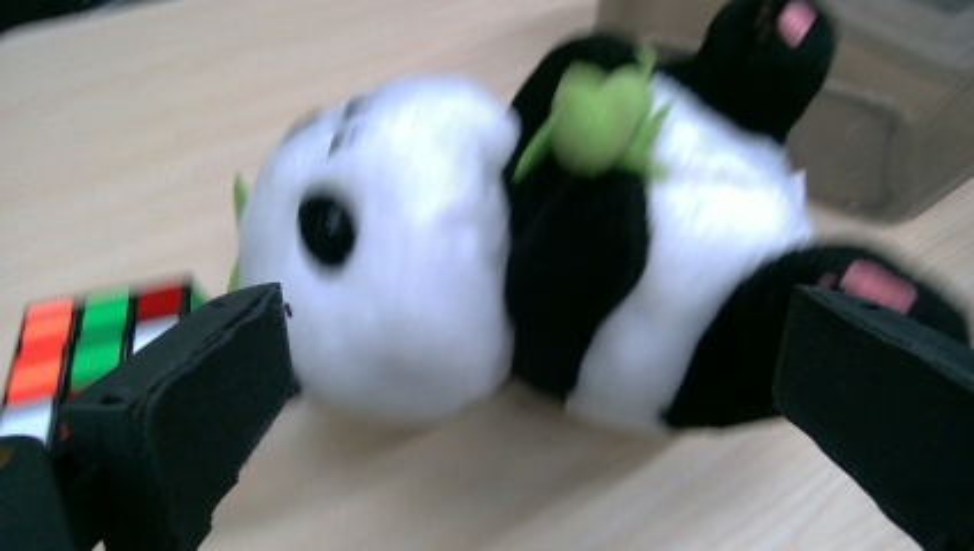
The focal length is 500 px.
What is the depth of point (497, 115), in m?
0.171
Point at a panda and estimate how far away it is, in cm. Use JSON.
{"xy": [373, 221], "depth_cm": 14.8}
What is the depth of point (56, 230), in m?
0.272
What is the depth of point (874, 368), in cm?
6.7
